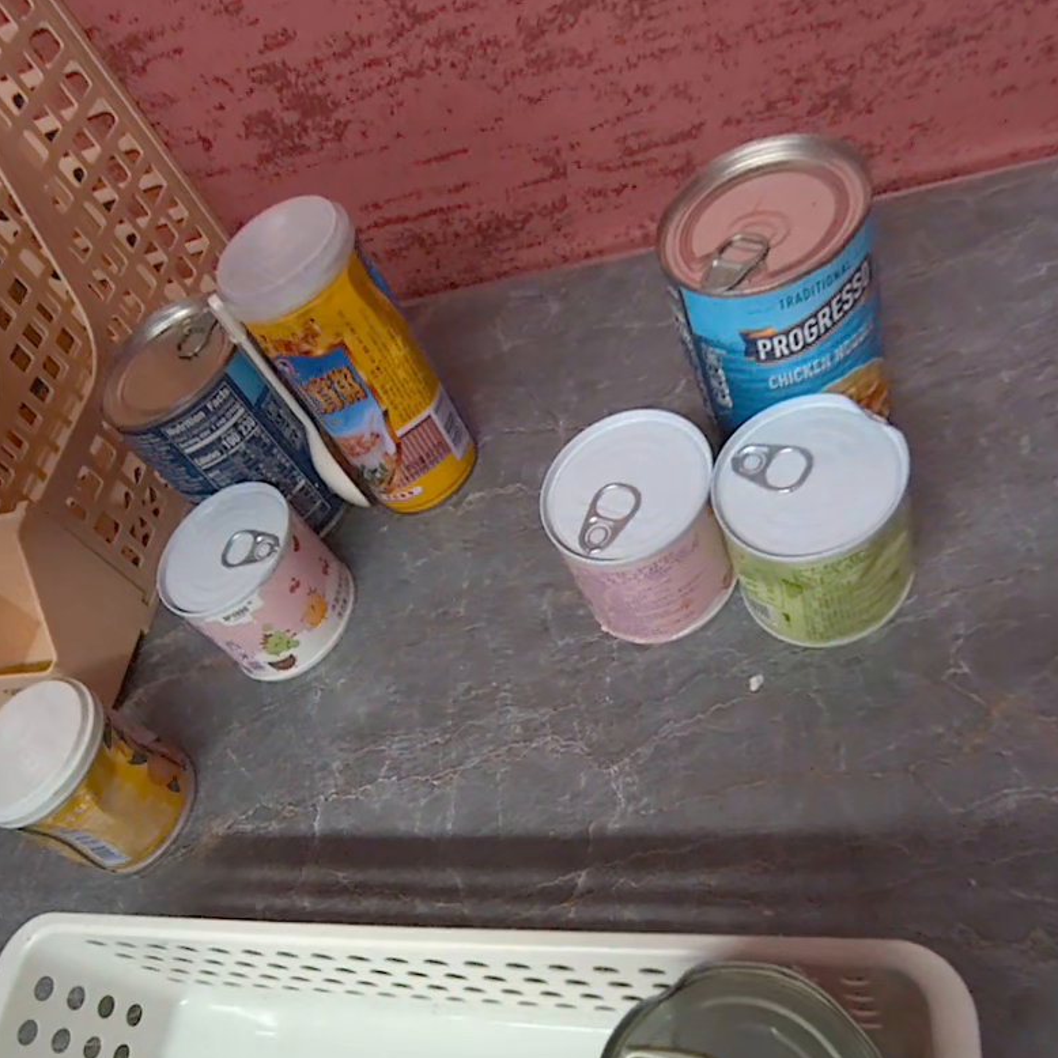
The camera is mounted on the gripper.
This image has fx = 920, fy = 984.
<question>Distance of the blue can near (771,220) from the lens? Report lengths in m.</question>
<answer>I'd say 0.363 m.</answer>
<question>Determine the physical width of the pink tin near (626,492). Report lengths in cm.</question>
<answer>I'd put it at 6.6 cm.</answer>
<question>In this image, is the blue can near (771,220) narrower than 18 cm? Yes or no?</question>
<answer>Yes.</answer>
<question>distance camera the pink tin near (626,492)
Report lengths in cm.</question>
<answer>The depth is 38.4 cm.</answer>
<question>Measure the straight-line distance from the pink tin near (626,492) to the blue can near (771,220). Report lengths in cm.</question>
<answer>11.4 cm or so.</answer>
